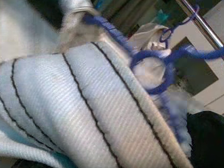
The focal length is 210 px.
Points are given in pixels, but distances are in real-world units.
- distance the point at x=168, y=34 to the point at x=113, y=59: 50.6 centimetres
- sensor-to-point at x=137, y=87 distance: 6.2 centimetres
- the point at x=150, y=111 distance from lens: 6.0 centimetres
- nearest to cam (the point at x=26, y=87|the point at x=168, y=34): the point at x=26, y=87
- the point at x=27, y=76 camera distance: 6.4 centimetres
